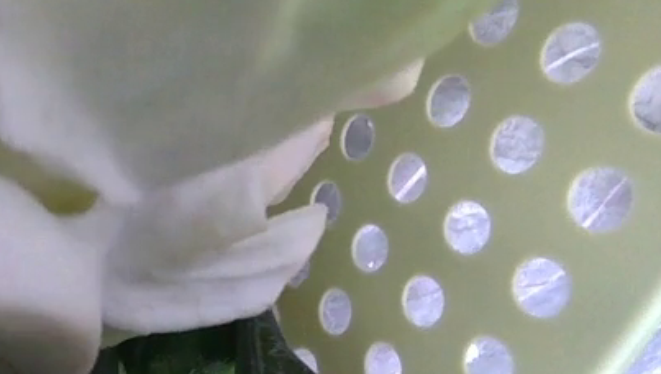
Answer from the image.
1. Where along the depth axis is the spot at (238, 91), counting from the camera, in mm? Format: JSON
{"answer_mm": 77}
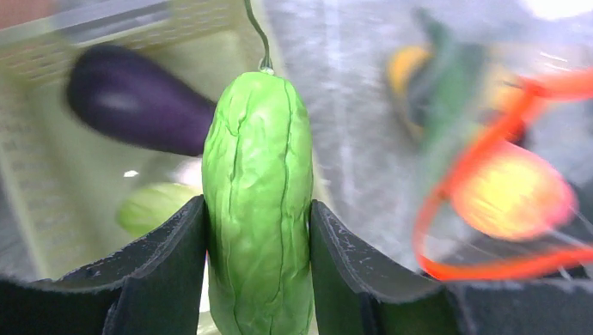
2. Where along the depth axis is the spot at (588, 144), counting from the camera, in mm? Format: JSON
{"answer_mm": 457}
